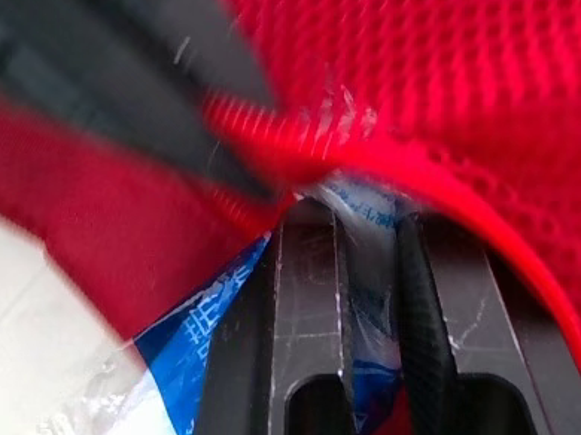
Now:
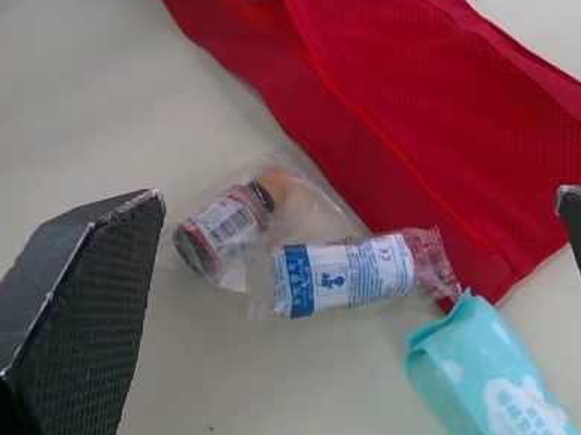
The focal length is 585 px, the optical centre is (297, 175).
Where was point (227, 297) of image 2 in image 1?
out of view
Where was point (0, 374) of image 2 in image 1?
on the gripper
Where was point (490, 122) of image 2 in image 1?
out of view
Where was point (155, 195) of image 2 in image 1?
on the gripper
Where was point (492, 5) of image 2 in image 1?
out of view
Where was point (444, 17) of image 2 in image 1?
out of view
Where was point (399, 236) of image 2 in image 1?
out of view
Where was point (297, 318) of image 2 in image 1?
out of view
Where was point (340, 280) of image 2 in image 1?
out of view
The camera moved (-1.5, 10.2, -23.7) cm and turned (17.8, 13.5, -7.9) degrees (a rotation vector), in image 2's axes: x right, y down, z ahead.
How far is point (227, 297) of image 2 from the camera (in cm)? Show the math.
Match in image 1: out of view, so can't triangulate
Estimated depth ≈ 26.9 cm
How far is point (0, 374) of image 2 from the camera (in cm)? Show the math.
Match in image 1: it moves with the camera, so can't triangulate
Estimated depth ≈ 5.5 cm
